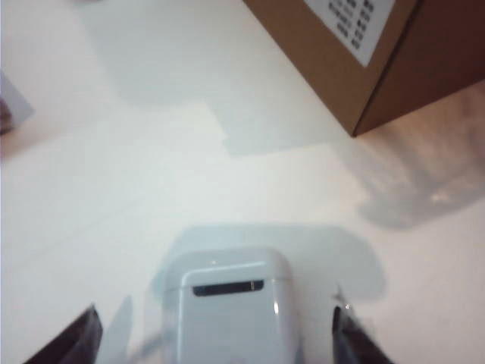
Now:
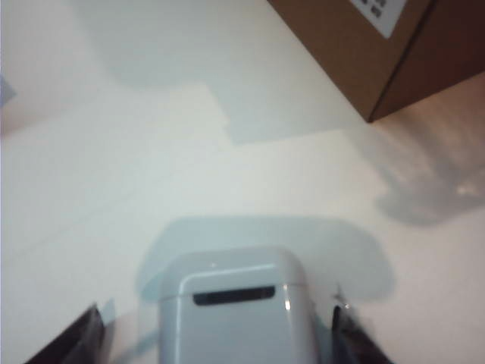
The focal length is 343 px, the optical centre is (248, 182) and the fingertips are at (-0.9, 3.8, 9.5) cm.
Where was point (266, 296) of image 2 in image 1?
[256, 289]
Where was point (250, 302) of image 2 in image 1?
[242, 293]
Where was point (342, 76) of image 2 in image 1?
[328, 96]
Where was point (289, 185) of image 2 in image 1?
[281, 194]
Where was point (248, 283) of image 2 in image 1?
[240, 278]
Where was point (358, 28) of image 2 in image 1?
[341, 56]
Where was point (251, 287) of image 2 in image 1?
[243, 281]
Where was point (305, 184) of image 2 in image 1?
[295, 193]
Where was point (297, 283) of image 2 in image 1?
[284, 277]
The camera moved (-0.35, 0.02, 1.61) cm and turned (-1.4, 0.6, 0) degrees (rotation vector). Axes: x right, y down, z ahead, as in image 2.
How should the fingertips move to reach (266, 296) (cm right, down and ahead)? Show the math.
Match in image 1: (256, 289)
Lens distortion: small
Without the rotation = (256, 289) rotated by (1.4, -0.6, 0) degrees = (252, 280)
Disparity in y = 280 − 296 = -16 px
Pixels from centre = 280 − 182 = 98 px
Depth = (focal length × move down − pixels from centre × move ahead) / disparity = (343 × 0.02 − 98 × 1.61) / (-16) = (6.86 − 157.78) / (-16) = -150.92 / (-16) = 9.4 cm
Right of the camera = (x − centre x) × depth / focal length = (266 − 248) × 9.4 / 343 = 0.5 cm
Down from the camera = (y − centre y) × depth / focal length = (296 − 182) × 9.4 / 343 = 3.1 cm
From the fingertips = (right, down, depth) − fingertips = (0.5, 3.1, 9.4) − (-0.9, 3.8, 9.5) = (1.4, -0.7, -0.1) cm
If I closed now, would that point be between the fingertips? yes
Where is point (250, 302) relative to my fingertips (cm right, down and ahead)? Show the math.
Match in image 1: (242, 293)
Lens distortion: small
Without the rotation = (242, 293) rotated by (1.4, -0.6, 0) degrees = (238, 284)
Disparity in y = 284 − 302 = -18 px
Pixels from centre = 284 − 182 = 102 px
Depth = (focal length × move down − pixels from centre × move ahead) / disparity = (343 × 0.02 − 102 × 1.61) / (-18) = (6.86 − 164.22) / (-18) = -157.36 / (-18) = 8.7 cm
Right of the camera = (x − centre x) × depth / focal length = (250 − 248) × 8.7 / 343 = 0.1 cm
Down from the camera = (y − centre y) × depth / focal length = (302 − 182) × 8.7 / 343 = 3.0 cm
From the fingertips = (right, down, depth) − fingertips = (0.1, 3.0, 8.7) − (-0.9, 3.8, 9.5) = (1.0, -0.8, -0.8) cm
If I closed now, would that point be between the fingertips? maybe
